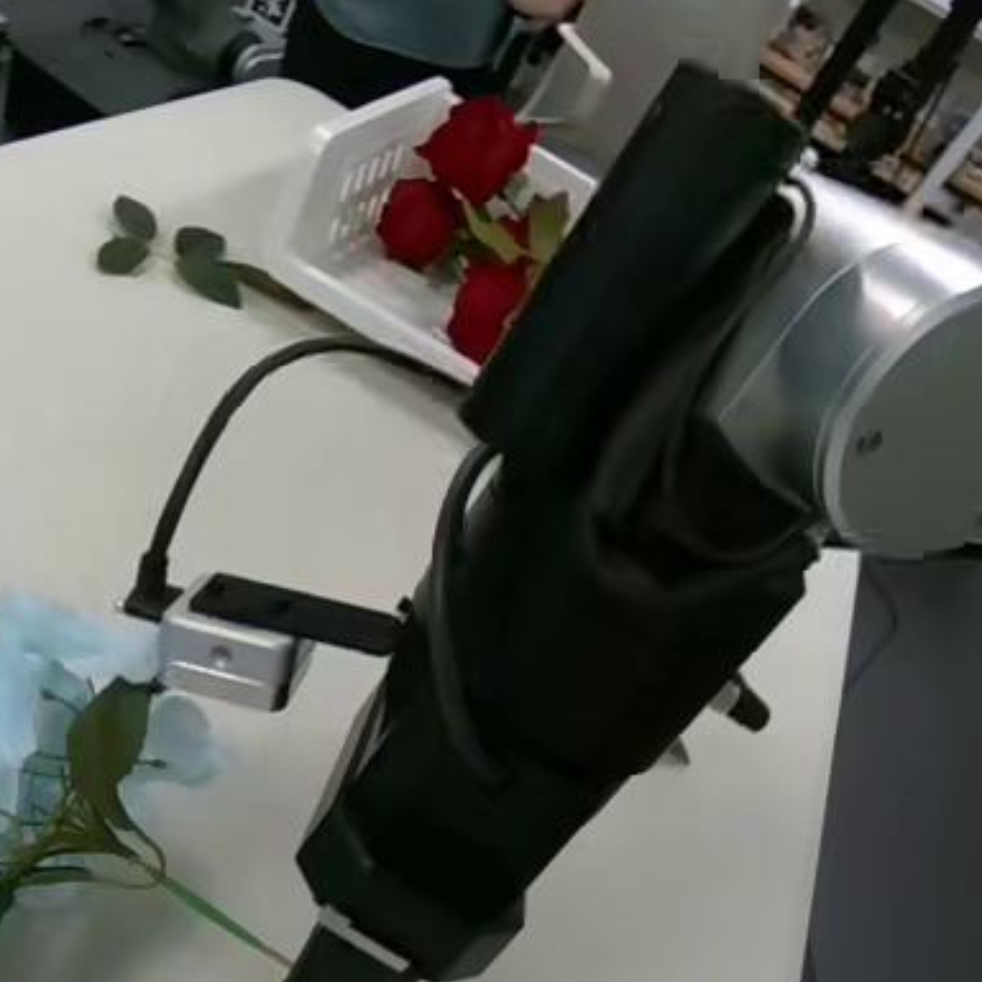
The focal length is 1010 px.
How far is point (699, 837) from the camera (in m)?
0.541
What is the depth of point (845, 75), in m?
1.121
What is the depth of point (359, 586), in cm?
57.3
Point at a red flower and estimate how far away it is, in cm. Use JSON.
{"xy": [479, 152], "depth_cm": 77.0}
